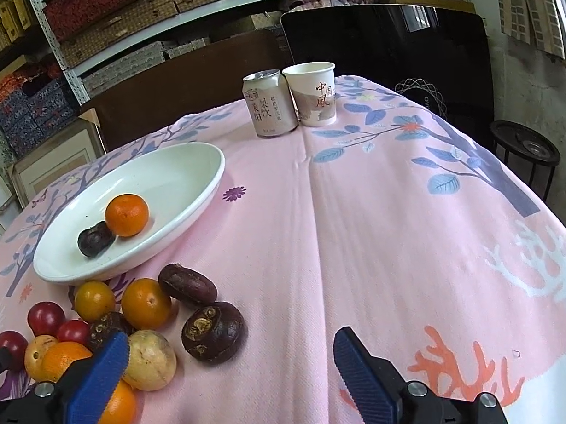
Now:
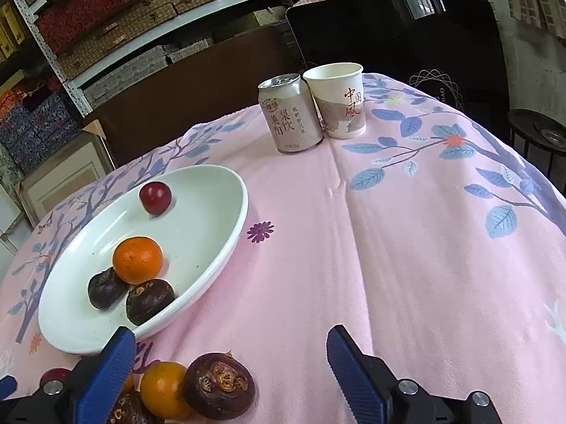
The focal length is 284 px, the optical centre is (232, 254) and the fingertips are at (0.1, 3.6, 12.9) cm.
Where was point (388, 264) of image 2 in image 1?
[338, 214]
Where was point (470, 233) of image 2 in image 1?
[411, 191]
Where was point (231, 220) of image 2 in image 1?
[208, 180]
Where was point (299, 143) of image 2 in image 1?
[275, 129]
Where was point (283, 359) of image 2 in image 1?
[243, 283]
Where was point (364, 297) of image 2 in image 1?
[315, 237]
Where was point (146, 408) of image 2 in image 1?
[125, 319]
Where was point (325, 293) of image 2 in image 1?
[283, 235]
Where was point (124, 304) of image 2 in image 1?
[111, 249]
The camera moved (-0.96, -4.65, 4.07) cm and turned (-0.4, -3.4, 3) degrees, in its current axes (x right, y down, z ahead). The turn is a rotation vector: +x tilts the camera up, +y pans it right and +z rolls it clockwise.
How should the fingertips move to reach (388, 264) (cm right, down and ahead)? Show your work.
In image 1: (338, 214)
Lens distortion: too large to triangulate
Depth ≈ 17.4 cm
Right of the camera ≈ 10.7 cm
Down from the camera ≈ 0.6 cm
Offset = (right, down, depth) - fingertips = (10.7, 0.6, 17.4) - (0.1, 3.6, 12.9) = (10.6, -3.0, 4.5) cm
Would closing now pinch that exact spot? no
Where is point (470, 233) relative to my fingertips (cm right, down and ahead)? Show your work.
In image 1: (411, 191)
Lens distortion: too large to triangulate
Depth ≈ 14.8 cm
Right of the camera ≈ 16.9 cm
Down from the camera ≈ -1.5 cm
Offset = (right, down, depth) - fingertips = (16.9, -1.5, 14.8) - (0.1, 3.6, 12.9) = (16.8, -5.1, 1.9) cm
Would closing now pinch that exact spot? no
